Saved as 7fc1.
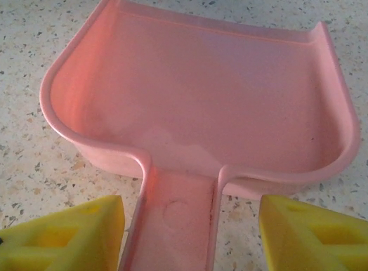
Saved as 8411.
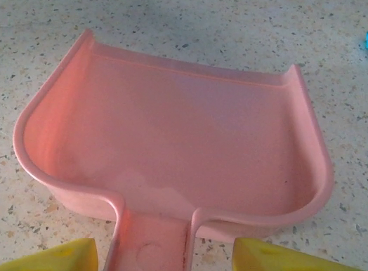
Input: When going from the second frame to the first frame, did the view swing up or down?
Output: Down
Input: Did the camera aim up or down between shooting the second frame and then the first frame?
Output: Down
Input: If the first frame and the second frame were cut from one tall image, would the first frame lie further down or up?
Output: Down
